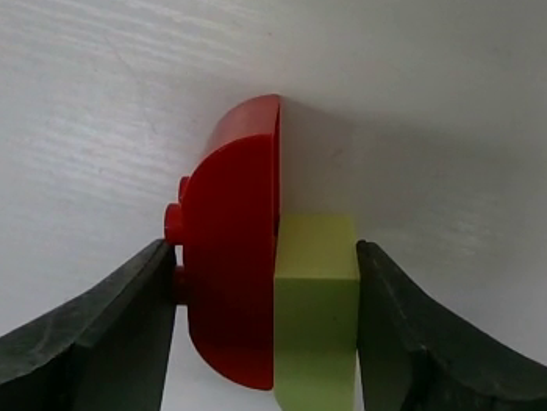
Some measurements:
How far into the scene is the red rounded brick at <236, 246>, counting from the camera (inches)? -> Estimated at 5.1 inches.
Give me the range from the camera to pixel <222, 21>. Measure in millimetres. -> Maybe 142 millimetres.
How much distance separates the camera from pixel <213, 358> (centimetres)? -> Roughly 14.4 centimetres.
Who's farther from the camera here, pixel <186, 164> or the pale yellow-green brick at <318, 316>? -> Looks like pixel <186, 164>.
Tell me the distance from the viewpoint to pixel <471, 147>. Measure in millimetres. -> Roughly 150 millimetres from the viewpoint.
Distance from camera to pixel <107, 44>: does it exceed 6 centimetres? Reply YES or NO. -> YES.
